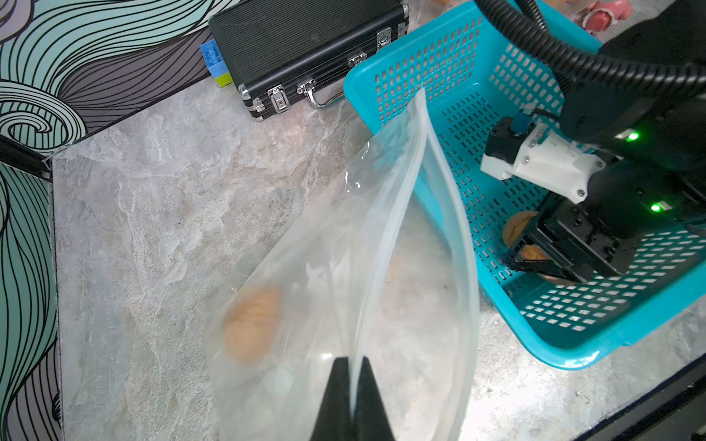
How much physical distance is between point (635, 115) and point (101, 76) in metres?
0.699

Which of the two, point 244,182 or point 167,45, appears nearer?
point 244,182

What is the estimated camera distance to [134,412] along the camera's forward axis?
309mm

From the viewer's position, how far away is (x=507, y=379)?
0.275 metres

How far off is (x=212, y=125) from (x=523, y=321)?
1.695 ft

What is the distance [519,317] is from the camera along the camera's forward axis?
20.5 centimetres

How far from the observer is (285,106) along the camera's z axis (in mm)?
412

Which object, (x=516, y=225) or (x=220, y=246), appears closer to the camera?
(x=516, y=225)

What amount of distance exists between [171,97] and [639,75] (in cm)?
61.9

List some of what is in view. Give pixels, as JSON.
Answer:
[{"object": "zipper bag", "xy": [382, 230]}]

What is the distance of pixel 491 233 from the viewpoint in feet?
1.070

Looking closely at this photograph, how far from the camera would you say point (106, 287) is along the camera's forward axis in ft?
1.203

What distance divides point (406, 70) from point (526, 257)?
0.259 m

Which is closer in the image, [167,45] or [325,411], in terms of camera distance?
[325,411]

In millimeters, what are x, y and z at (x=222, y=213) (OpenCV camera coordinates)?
(-195, -17, 384)

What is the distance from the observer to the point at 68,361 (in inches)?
13.32

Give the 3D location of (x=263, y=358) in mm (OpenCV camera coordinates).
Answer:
(-109, 159, 315)

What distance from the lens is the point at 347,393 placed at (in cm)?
7.5
